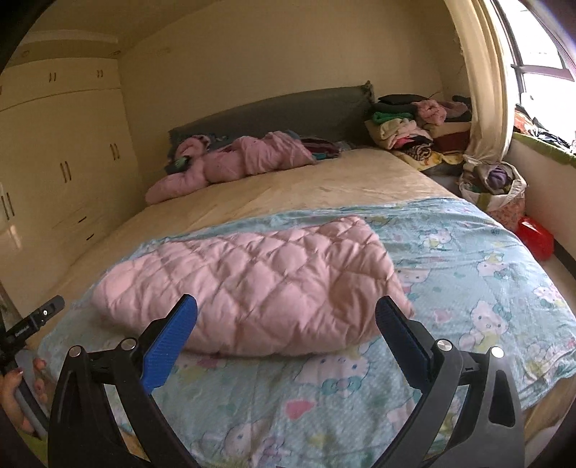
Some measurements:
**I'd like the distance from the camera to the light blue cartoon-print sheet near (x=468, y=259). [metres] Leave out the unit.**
0.36

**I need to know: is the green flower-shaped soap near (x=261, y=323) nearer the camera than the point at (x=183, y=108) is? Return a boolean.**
green flower-shaped soap not found

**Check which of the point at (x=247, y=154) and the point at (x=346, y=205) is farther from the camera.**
point at (x=247, y=154)

